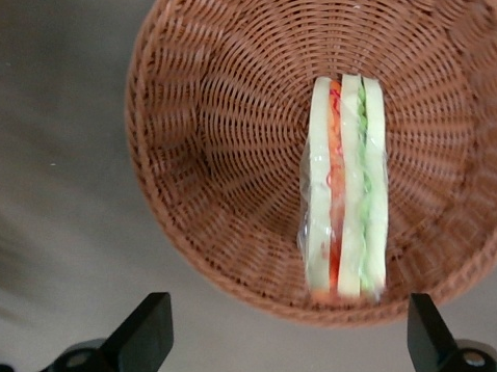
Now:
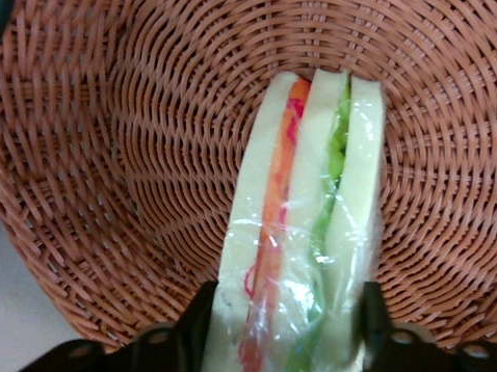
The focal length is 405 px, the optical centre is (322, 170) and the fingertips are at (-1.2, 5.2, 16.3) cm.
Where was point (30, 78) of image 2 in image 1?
[163, 84]
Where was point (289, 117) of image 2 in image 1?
[333, 99]
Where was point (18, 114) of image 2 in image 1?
[154, 105]
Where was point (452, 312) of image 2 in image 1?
[422, 230]
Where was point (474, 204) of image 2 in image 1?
[429, 154]
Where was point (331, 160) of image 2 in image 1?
[360, 118]
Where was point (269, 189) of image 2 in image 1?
[330, 135]
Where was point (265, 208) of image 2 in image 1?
[329, 144]
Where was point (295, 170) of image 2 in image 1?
[342, 125]
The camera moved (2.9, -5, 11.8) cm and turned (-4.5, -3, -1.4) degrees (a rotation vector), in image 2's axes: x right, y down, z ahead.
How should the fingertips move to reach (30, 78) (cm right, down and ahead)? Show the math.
Match in image 1: (163, 84)
Lens distortion: small
Corrected for the turn = (163, 84) rotated by (4.5, 3, 1.4) degrees = (187, 48)
Shift in x = 187 - 30 = 157 px
Pixels from centre = 187 - 322 = -135 px
Depth = (focal length · move right - pixels from centre · move ahead) / shift = (405 · 2.9 - (-135) · 11.8) / 157 = (1174.5 - (-1593)) / 157 = 2767.5 / 157 = 17.6 cm
Right of the camera ≈ -12.8 cm
Down from the camera ≈ -4.1 cm
Offset = (right, down, depth) - fingertips = (-12.8, -4.1, 17.6) - (-1.2, 5.2, 16.3) = (-11.6, -9.3, 1.3) cm
Between the fingers? no
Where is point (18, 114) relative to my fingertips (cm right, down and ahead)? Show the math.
Match in image 1: (154, 105)
Lens distortion: small
Corrected for the turn = (154, 105) rotated by (4.5, 3, 1.4) degrees = (178, 70)
Shift in x = 178 - 18 = 160 px
Pixels from centre = 178 - 322 = -144 px
Depth = (focal length · move right - pixels from centre · move ahead) / shift = (405 · 2.9 - (-144) · 11.8) / 160 = (1174.5 - (-1699.2)) / 160 = 2873.7 / 160 = 18.0 cm
Right of the camera ≈ -13.7 cm
Down from the camera ≈ -2.5 cm
Offset = (right, down, depth) - fingertips = (-13.7, -2.5, 18.0) - (-1.2, 5.2, 16.3) = (-12.5, -7.7, 1.7) cm
Between the fingers? no
